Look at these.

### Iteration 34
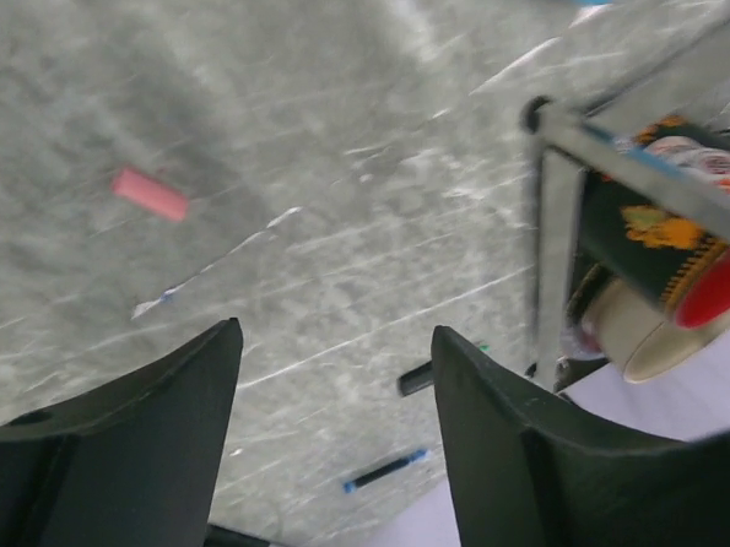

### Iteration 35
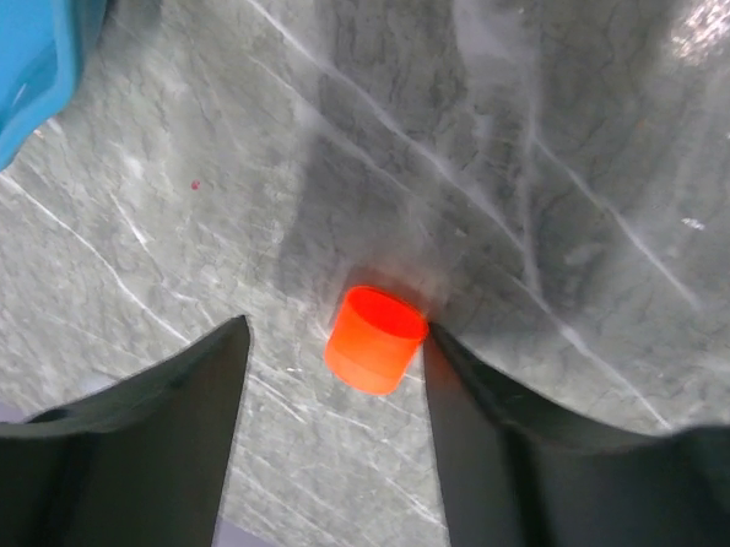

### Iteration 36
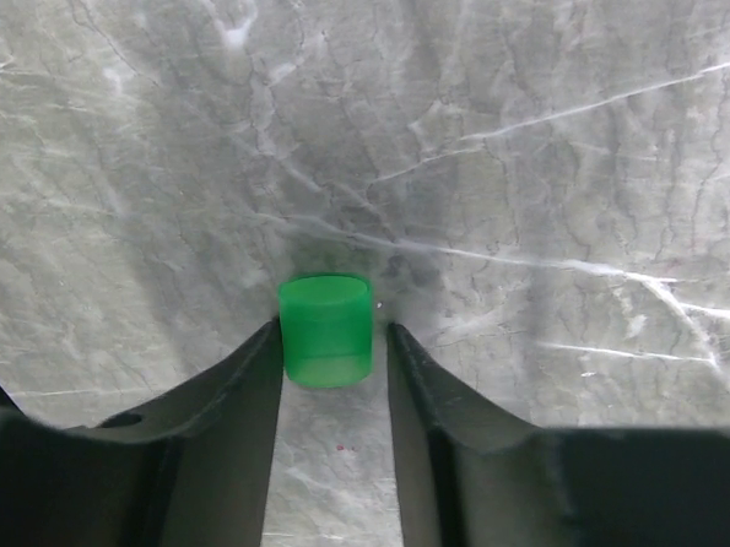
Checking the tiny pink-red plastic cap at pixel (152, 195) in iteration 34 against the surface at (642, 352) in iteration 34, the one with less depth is the tiny pink-red plastic cap at pixel (152, 195) in iteration 34.
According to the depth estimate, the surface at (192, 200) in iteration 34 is 22.4 cm from the camera.
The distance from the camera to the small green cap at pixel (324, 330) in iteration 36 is 13.3 cm.
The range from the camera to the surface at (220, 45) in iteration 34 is 18.9 cm.
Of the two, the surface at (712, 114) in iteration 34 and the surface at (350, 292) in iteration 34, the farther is the surface at (712, 114) in iteration 34.
